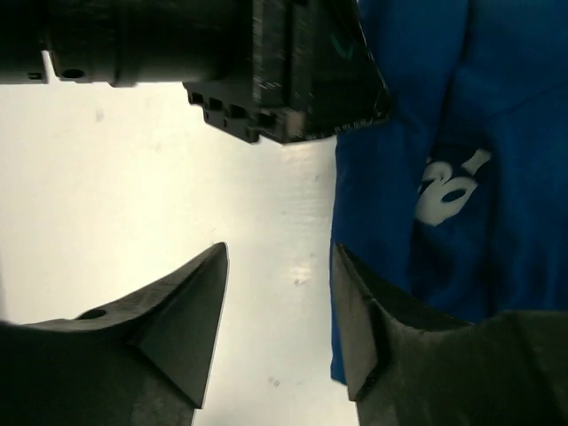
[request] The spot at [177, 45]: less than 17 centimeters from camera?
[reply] yes
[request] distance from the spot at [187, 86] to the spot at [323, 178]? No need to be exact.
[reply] 11 centimeters
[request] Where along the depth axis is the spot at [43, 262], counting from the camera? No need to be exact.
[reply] 39 centimeters
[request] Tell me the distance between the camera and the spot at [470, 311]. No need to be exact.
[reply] 19 centimeters
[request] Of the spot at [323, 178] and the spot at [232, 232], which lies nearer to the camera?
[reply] the spot at [323, 178]
